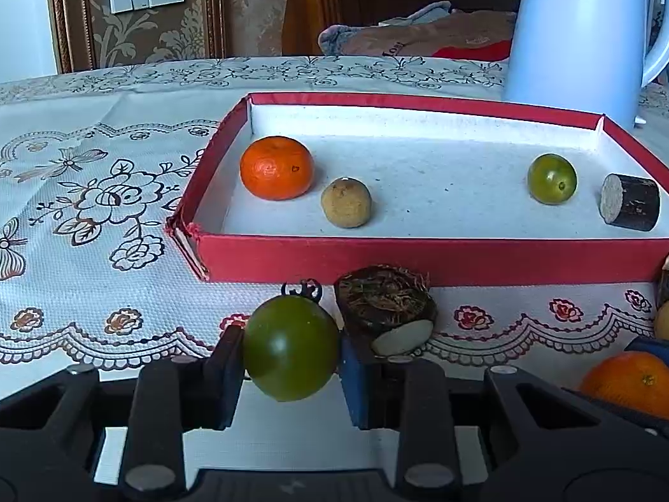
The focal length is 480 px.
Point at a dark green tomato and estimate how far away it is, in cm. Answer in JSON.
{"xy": [290, 348], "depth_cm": 13.6}
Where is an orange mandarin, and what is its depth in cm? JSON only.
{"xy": [277, 168], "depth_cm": 27.8}
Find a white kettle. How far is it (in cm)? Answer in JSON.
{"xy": [592, 14], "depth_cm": 34.4}
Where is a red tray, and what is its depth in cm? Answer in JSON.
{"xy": [456, 258], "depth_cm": 21.1}
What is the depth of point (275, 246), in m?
0.208
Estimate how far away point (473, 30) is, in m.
1.358
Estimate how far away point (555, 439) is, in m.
0.063
